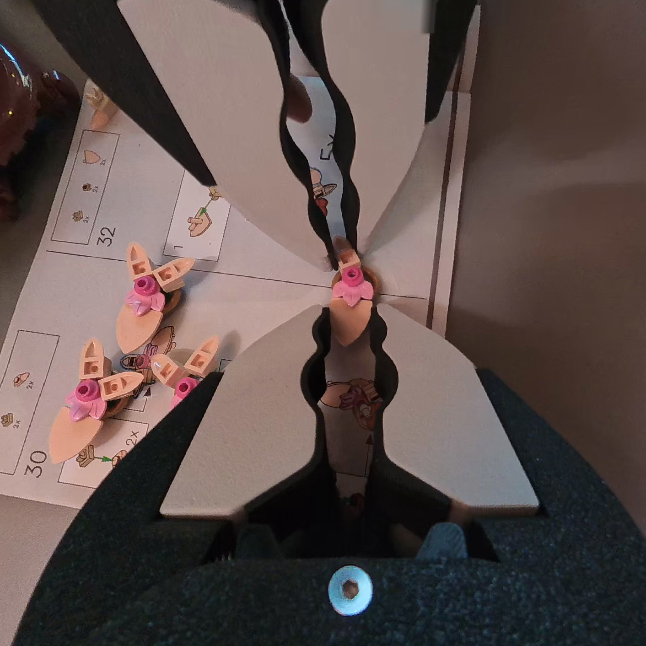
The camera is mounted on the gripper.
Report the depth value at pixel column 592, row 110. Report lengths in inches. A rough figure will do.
Looks like 6 inches.
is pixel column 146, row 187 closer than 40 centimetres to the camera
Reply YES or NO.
YES
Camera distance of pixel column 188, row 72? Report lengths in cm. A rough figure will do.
Close to 8 centimetres.
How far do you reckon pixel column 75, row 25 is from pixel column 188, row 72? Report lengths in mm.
Best guess: 20 millimetres.
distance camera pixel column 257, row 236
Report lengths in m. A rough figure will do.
Looks like 0.16 metres.
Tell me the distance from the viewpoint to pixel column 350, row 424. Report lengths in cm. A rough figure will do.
I'd say 14 centimetres.
